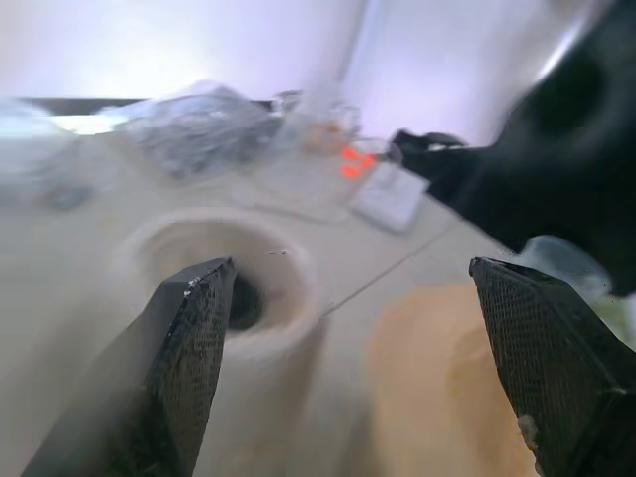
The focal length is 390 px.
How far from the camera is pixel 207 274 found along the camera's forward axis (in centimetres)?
8.3

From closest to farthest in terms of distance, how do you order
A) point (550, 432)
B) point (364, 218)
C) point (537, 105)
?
point (550, 432)
point (364, 218)
point (537, 105)

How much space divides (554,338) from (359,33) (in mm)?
1034

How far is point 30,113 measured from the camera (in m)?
0.394

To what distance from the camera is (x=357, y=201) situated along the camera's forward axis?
0.561 meters

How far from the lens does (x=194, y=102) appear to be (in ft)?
1.842

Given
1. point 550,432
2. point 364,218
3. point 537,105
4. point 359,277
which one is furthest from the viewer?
point 537,105

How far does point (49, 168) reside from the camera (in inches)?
15.01

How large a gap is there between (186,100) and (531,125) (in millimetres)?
694

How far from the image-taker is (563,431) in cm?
6.3

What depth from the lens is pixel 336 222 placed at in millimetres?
528

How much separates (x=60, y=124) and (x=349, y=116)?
1.578ft

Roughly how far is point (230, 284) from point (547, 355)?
0.071 metres

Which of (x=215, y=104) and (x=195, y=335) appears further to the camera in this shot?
(x=215, y=104)

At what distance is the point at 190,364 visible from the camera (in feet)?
0.222

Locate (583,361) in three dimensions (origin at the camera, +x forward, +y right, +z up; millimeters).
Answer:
(60, 42, -20)

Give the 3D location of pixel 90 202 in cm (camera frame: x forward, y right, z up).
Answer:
(39.7, -23.2, 3.6)

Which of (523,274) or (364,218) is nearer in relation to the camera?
(523,274)

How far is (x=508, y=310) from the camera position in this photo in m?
0.083

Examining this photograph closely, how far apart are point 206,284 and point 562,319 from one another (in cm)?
6.6

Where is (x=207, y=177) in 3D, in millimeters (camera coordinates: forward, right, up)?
(505, -142, 78)

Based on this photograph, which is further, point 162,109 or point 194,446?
point 162,109
